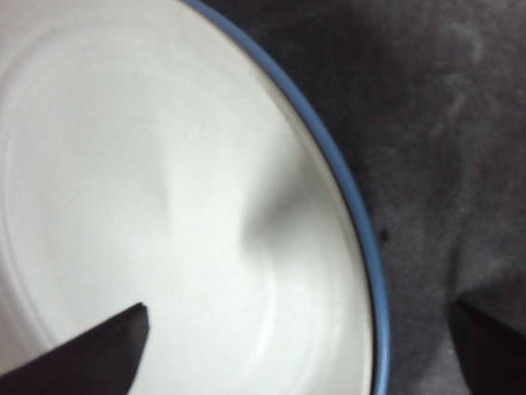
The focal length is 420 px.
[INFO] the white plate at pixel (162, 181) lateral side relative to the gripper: Left.
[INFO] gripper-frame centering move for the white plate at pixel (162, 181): Left by 2 inches / up by 1 inch.
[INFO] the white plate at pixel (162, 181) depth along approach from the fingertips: 2 inches.
